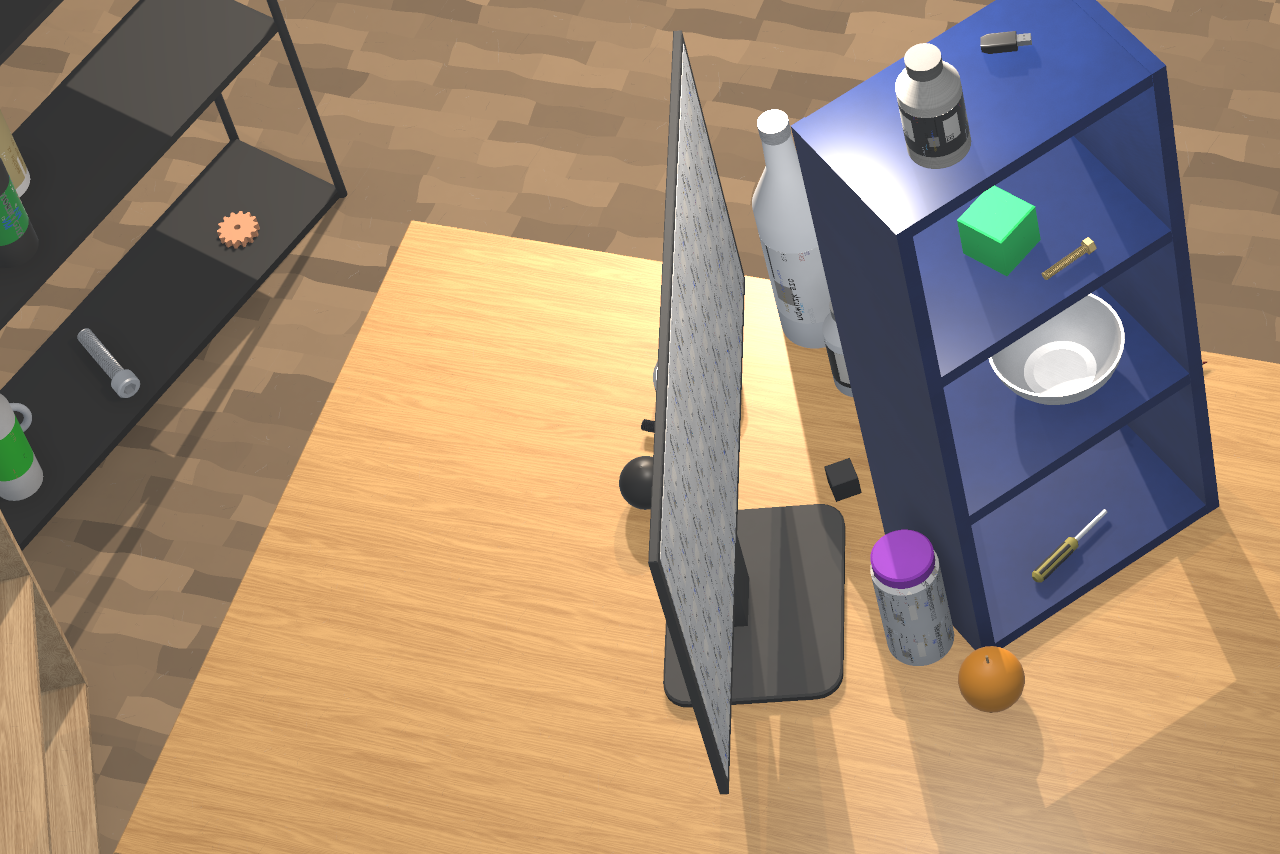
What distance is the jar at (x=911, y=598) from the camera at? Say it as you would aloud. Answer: three hundred eighty-four centimetres
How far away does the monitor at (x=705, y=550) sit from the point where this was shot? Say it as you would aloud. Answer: three hundred seventy centimetres
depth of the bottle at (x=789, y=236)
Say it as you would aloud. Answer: four hundred five centimetres
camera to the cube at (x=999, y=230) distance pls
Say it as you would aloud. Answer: three hundred sixty-two centimetres
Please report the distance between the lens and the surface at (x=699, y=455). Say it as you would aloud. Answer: three hundred seventy-one centimetres
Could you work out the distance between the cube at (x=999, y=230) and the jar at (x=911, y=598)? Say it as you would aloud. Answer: forty centimetres
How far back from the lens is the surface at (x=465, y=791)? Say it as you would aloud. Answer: three hundred ninety-four centimetres
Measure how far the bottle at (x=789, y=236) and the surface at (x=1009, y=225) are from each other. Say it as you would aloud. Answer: forty-six centimetres
